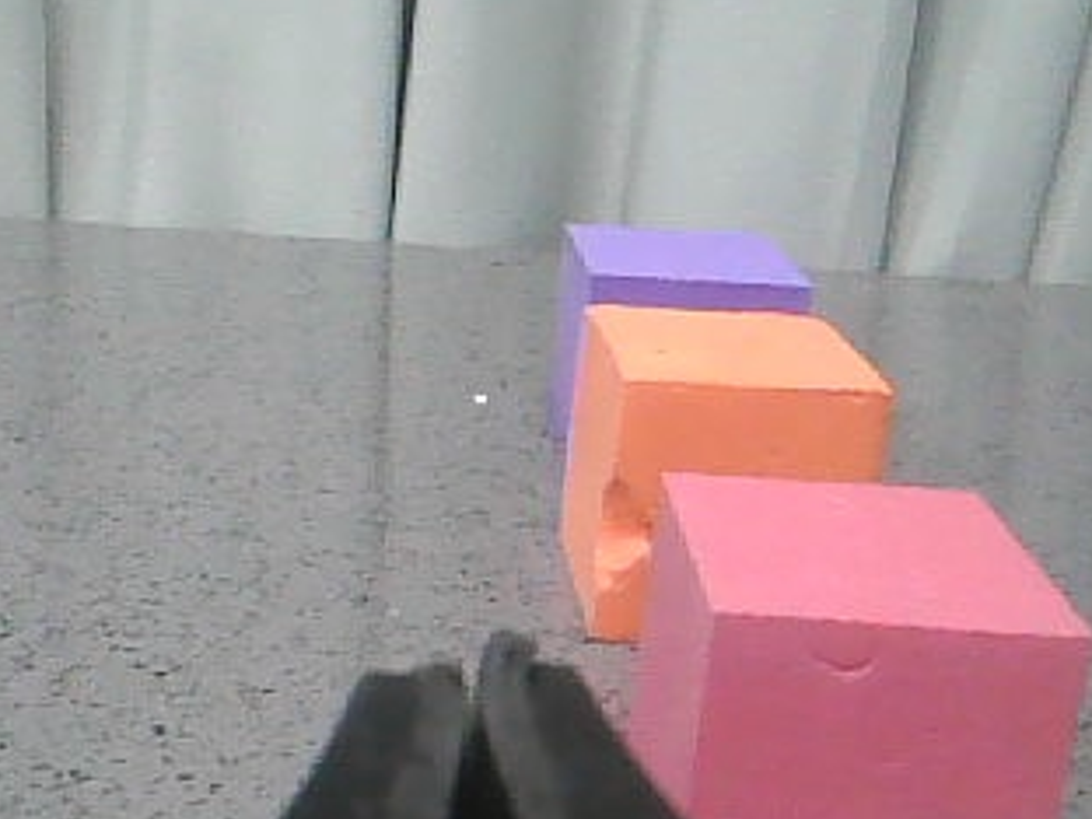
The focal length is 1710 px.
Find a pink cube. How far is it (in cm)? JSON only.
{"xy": [862, 656], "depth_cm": 26.1}
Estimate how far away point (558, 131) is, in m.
0.727
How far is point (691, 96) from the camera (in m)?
0.715
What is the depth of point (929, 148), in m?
0.737
